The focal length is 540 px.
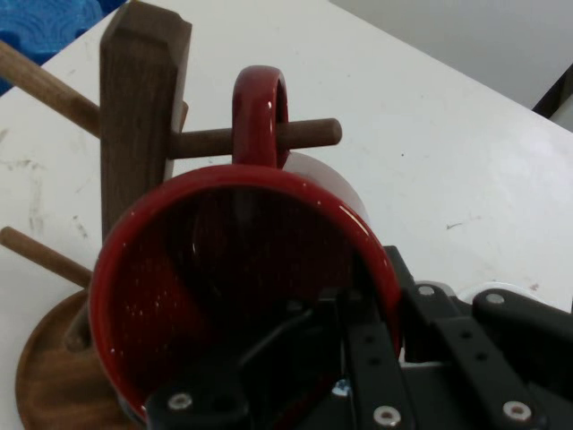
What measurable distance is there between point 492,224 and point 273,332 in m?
0.53

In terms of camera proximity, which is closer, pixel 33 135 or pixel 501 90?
pixel 33 135

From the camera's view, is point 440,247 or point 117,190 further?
point 440,247

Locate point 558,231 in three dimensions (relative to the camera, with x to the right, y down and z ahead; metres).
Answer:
(0.316, 0.020, 0.637)

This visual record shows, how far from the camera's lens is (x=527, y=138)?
2.383 feet

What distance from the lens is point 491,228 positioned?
60.6cm

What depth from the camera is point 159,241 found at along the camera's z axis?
0.21 metres

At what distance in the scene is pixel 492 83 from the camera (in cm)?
113.9

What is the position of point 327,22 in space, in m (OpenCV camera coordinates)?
(0.055, -0.260, 0.738)

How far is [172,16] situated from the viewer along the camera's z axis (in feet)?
0.58

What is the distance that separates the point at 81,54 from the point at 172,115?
437 millimetres

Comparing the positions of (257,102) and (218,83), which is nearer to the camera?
(257,102)

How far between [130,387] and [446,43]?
1041 millimetres

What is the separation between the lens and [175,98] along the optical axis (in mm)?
186

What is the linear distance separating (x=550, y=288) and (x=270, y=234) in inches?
18.19

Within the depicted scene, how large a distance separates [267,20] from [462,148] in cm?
29.7

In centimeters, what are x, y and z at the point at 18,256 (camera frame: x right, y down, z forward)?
(-21.2, 3.3, 43.2)

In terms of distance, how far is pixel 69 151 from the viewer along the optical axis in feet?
1.64

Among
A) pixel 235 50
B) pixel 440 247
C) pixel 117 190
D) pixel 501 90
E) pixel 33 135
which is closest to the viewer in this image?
pixel 117 190

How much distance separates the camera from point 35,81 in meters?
0.19

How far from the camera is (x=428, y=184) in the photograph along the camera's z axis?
2.027 feet

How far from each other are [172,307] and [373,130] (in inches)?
18.69

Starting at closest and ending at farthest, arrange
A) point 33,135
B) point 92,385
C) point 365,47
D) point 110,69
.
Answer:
point 110,69, point 92,385, point 33,135, point 365,47
